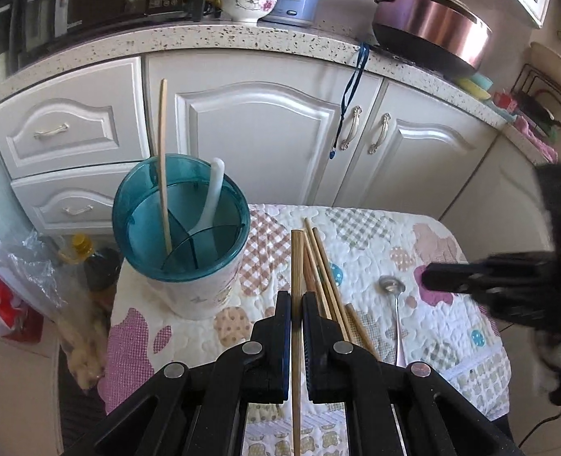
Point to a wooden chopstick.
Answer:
[296,340]

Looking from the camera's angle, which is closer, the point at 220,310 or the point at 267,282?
the point at 220,310

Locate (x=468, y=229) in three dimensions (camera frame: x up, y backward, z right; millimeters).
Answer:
(3, -652, 613)

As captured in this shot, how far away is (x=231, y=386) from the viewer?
0.198 ft

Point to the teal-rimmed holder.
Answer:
[182, 235]

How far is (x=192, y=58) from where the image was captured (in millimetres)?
334

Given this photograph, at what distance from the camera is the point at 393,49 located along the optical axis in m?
0.496

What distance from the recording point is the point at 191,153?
1.605 feet

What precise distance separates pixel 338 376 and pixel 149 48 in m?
0.466

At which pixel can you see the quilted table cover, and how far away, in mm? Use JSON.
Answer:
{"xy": [440, 332], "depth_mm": 291}

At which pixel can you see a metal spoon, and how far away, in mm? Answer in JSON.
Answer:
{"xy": [393, 285], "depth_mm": 338}

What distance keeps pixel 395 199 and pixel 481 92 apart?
47.0cm

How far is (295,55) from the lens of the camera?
1.160ft

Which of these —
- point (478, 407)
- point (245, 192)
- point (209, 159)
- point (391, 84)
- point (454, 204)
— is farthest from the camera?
point (454, 204)

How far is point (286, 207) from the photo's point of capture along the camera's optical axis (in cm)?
40.7

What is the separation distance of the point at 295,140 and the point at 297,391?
0.470 meters

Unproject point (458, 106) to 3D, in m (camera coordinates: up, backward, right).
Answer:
(0.291, -0.425, 0.407)

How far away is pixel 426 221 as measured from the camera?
45.4 cm

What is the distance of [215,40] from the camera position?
304 millimetres

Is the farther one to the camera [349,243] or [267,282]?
[349,243]

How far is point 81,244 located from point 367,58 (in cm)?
72.4
